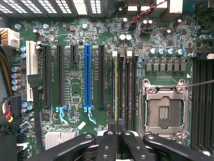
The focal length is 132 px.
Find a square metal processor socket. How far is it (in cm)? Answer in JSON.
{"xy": [163, 107], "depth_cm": 20.0}
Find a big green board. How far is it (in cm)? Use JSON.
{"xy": [76, 33], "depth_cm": 19.7}
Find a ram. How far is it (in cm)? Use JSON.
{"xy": [116, 87], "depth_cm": 19.2}
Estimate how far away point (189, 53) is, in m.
0.199
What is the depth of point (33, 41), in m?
0.186
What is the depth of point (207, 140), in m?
0.203
